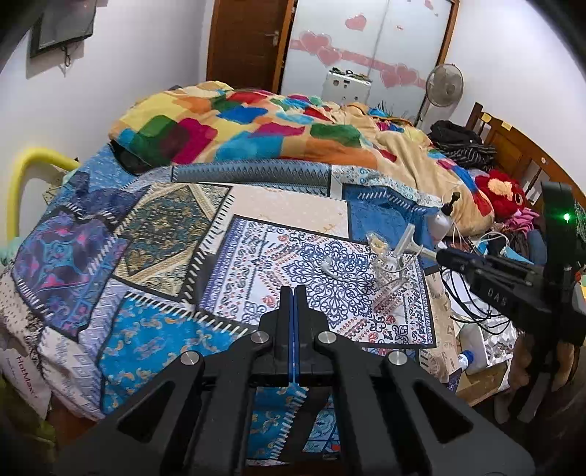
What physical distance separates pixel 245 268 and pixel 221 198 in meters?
0.155

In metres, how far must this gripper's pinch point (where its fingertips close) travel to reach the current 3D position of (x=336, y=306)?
0.164

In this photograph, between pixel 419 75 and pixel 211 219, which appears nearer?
pixel 211 219

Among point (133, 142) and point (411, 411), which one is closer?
point (411, 411)

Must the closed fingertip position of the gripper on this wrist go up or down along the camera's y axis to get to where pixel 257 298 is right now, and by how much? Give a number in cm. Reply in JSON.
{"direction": "down", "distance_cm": 4.1}

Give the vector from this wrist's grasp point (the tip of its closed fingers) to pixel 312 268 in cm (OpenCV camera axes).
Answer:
(2.7, 1.0, 18.0)

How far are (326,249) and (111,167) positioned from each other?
645 millimetres

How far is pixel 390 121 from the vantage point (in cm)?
106.9

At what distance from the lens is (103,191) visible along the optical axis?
35.1 cm

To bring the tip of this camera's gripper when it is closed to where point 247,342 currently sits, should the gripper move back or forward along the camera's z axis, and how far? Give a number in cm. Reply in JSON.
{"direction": "back", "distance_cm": 5.4}

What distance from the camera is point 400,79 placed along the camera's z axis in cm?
158.4

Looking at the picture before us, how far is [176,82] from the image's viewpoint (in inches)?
63.33

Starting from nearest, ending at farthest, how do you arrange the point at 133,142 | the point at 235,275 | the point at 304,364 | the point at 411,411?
the point at 411,411 → the point at 304,364 → the point at 235,275 → the point at 133,142

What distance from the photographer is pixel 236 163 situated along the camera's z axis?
0.491 m

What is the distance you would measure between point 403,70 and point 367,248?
2178 mm

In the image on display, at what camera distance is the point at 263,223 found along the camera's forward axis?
35.3 centimetres

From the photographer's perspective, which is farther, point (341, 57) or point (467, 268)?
point (341, 57)

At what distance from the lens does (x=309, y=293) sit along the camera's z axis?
0.929 ft

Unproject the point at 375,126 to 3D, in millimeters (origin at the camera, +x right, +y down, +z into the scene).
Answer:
(399, -535, 949)

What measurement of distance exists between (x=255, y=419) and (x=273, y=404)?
4.0 centimetres

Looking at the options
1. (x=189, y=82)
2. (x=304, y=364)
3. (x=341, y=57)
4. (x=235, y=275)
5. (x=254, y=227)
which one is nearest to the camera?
(x=304, y=364)

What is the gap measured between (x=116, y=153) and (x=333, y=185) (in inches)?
25.83

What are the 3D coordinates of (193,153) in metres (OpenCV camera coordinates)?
(-0.265, -0.219, 0.525)

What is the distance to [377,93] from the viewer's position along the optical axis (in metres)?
1.720

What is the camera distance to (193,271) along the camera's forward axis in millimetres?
273

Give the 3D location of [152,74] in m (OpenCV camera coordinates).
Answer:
(-1.132, -1.294, 1.173)

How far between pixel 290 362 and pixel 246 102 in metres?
0.887
